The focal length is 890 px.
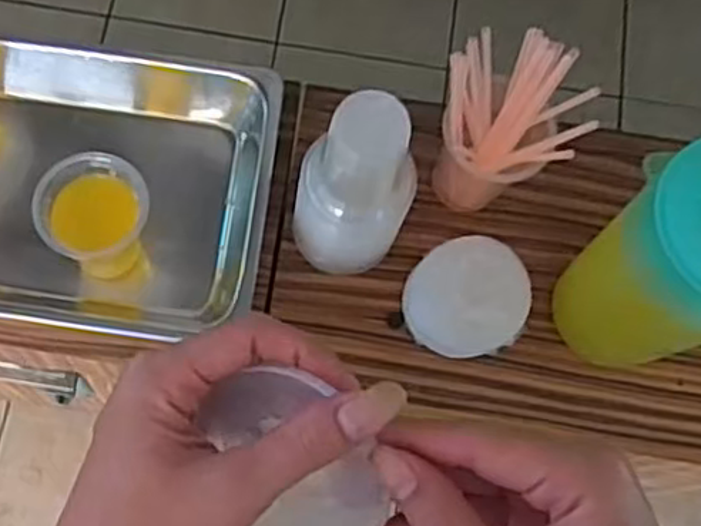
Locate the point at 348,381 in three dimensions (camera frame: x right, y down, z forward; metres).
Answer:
(-0.002, 0.045, 0.340)

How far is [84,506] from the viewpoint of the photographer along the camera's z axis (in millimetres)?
320

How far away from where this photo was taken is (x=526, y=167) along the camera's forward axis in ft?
2.440

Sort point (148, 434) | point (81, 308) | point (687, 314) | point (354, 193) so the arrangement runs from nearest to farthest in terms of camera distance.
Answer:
point (148, 434)
point (687, 314)
point (354, 193)
point (81, 308)

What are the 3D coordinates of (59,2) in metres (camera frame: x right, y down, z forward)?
(-0.511, -0.457, 1.506)

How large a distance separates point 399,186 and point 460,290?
10.9 cm

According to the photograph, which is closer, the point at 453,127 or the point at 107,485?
the point at 107,485

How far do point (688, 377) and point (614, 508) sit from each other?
0.524 metres

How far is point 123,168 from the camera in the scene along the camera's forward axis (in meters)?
0.696

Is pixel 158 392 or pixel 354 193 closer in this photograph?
pixel 158 392

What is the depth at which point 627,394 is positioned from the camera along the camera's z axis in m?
0.790

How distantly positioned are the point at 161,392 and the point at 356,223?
413mm

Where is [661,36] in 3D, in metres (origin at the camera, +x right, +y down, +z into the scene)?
(0.524, -0.387, 1.589)

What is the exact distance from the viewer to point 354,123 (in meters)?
0.620

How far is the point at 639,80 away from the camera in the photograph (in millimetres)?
1570

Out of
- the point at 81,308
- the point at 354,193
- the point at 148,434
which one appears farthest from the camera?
the point at 81,308

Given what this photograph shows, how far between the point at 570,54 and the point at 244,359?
0.459m

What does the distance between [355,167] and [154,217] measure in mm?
300

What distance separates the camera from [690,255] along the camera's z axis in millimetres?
575

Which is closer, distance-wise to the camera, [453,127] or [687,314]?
[687,314]

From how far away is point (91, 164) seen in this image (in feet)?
2.228

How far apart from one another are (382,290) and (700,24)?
1075 mm

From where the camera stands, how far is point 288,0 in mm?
1573
